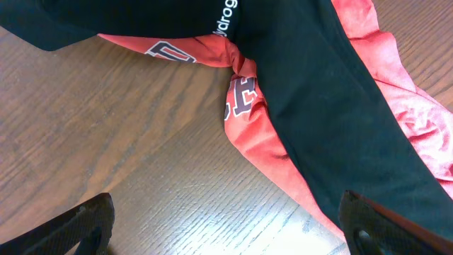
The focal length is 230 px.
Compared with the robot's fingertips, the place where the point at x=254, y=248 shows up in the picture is lower.
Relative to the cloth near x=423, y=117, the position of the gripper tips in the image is lower.
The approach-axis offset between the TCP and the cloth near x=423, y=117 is 16.1 centimetres.
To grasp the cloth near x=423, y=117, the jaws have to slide right.
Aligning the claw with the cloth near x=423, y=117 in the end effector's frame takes 21.7 centimetres right and 2.4 centimetres down.
